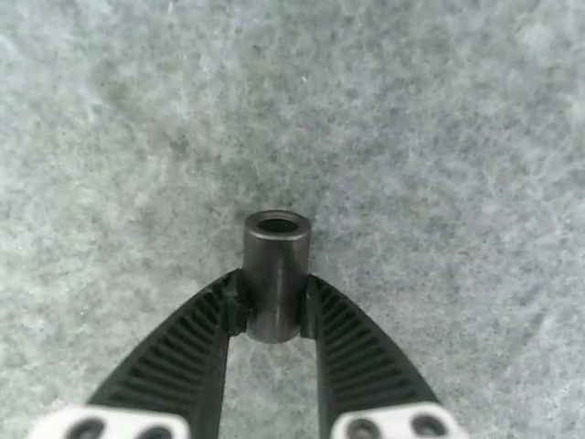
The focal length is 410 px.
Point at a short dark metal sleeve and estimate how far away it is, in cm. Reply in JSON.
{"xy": [275, 261], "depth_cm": 11.2}
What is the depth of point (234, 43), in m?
0.12
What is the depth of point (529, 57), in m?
0.12
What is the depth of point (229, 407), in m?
0.15
